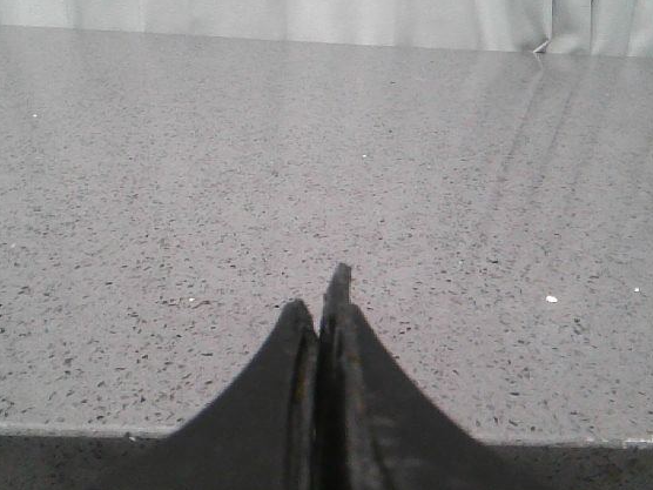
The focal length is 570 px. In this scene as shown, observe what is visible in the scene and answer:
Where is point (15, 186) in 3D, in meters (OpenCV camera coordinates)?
(-0.182, -0.035, 0.339)

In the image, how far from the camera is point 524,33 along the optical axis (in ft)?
2.433

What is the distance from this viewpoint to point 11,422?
0.625 feet

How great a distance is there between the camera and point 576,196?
36.4cm

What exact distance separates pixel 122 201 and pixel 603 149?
35.0cm

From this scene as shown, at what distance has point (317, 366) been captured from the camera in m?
0.107

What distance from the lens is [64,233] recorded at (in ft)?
0.967

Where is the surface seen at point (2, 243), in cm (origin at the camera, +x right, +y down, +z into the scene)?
(-15.7, -0.1, 28.3)

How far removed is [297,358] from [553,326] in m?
0.189

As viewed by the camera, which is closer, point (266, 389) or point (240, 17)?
point (266, 389)

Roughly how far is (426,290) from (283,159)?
0.553ft

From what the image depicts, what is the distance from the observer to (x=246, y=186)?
354 mm

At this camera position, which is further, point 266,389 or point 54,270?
point 54,270

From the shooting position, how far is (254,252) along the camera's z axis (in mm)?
288

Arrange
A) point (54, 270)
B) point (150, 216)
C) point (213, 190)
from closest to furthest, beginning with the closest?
point (54, 270) < point (150, 216) < point (213, 190)

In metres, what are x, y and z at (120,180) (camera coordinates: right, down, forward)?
(-0.126, -0.040, 0.352)

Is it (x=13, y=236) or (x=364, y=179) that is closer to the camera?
(x=13, y=236)

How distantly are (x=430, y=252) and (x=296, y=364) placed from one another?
8.57 inches

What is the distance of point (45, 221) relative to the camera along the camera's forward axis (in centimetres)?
30.5

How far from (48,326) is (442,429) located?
204 mm

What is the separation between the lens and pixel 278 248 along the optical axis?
0.957ft

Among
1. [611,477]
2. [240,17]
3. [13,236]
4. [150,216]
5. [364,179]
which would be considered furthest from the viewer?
[240,17]

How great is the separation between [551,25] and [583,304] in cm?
58.9
